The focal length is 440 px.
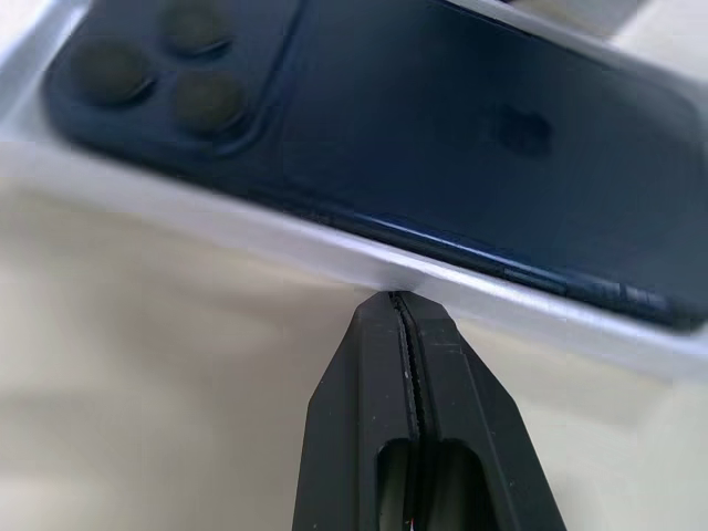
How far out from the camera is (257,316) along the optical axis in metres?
0.09

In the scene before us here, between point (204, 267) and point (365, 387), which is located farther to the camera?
point (204, 267)

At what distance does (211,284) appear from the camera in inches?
3.65

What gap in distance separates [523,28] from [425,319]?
0.09 m

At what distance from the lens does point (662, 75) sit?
0.393ft

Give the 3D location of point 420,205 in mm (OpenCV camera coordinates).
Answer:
(13, -12, 87)

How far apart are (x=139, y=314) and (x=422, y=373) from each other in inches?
2.36

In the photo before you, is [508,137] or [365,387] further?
[508,137]

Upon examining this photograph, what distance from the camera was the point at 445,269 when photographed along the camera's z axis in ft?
0.28

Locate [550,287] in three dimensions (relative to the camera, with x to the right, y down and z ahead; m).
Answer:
(0.039, 0.004, 0.087)

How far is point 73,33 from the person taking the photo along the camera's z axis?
0.09 meters

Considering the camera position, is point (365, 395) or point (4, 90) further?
point (4, 90)

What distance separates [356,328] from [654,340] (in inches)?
2.59

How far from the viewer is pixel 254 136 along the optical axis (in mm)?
84

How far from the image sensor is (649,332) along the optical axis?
0.298 ft

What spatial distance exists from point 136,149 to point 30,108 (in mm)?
26

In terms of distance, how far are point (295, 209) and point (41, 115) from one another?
53 mm

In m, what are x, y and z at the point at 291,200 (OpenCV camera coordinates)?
(-0.012, -0.013, 0.082)

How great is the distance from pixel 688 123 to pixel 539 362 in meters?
0.08

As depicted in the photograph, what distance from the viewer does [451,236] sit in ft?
0.28

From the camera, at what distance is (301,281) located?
96 millimetres
